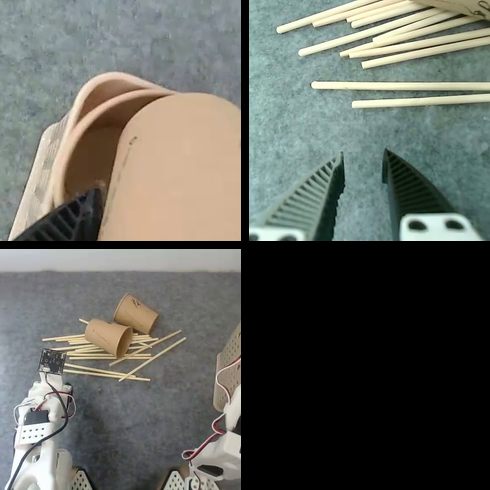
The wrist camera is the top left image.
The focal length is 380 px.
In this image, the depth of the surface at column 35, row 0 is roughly 31.0 cm.
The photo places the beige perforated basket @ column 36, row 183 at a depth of 28.7 cm.
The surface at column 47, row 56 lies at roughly 30.6 cm from the camera.
